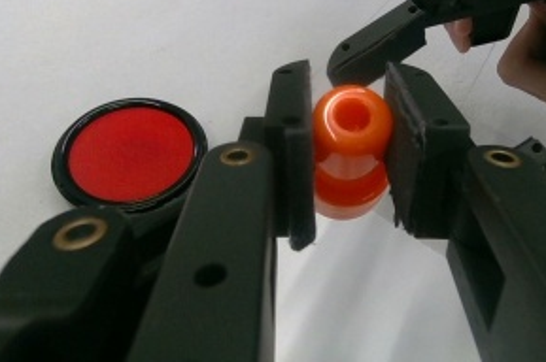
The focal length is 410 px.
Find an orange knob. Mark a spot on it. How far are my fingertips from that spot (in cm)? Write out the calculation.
Where the fingertips would meet: at (337, 118), depth ≈ 10.8 cm
Orange knob: at (350, 112), depth ≈ 10.6 cm
Ahead = object depth − fingertip depth = 10.6 − 10.8 = -0.2 cm
Right of the fingertips ≈ 0.3 cm
Down from the fingertips ≈ -0.2 cm
Straight-line distance = √(ahead² + right² + down²) = √((-0.2)² + 0.3² + (-0.2)²) = 0.4 cm
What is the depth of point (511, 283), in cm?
6.1
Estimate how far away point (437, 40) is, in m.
0.320
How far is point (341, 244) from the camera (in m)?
0.197
